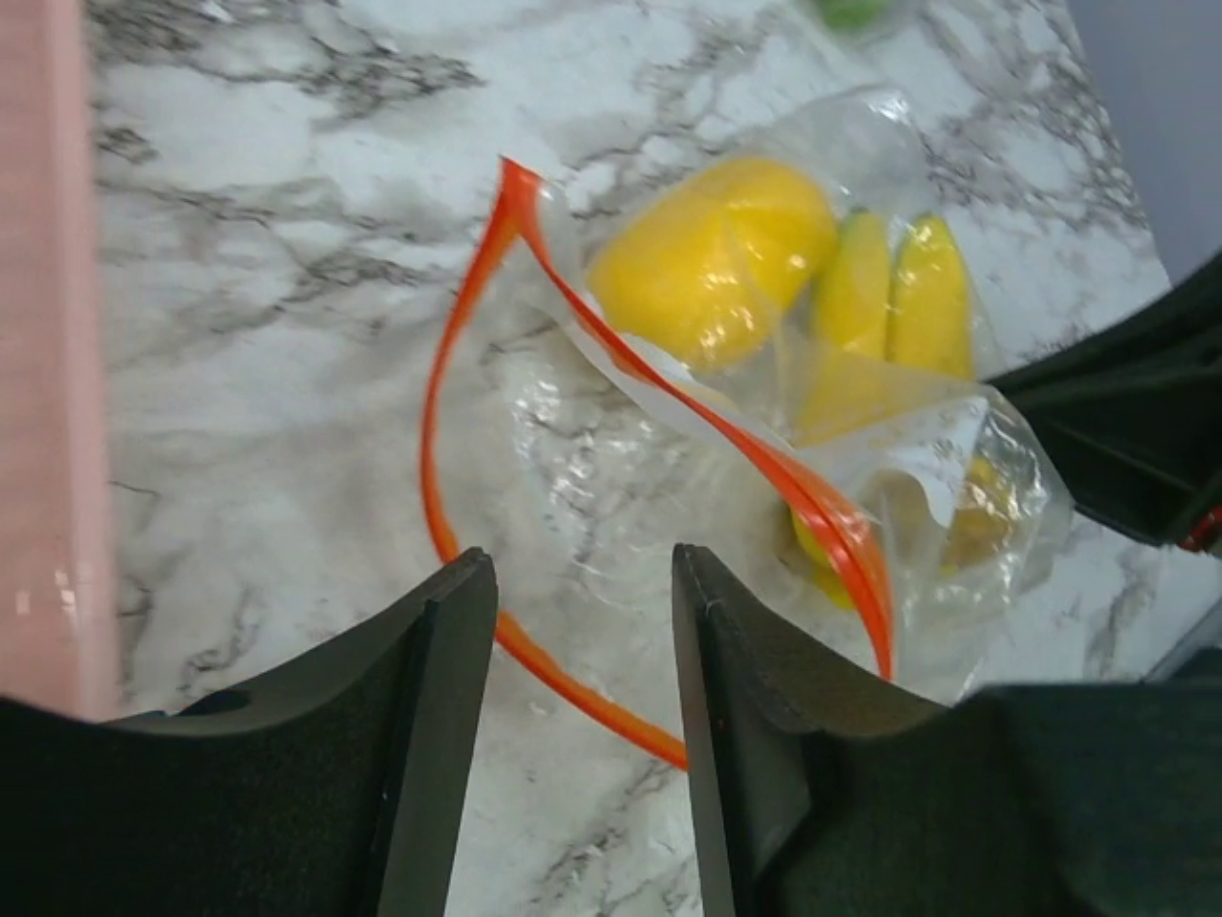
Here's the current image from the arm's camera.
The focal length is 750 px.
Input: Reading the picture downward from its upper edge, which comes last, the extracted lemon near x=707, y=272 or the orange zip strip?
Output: the orange zip strip
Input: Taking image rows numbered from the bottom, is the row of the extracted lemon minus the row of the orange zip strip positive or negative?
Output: positive
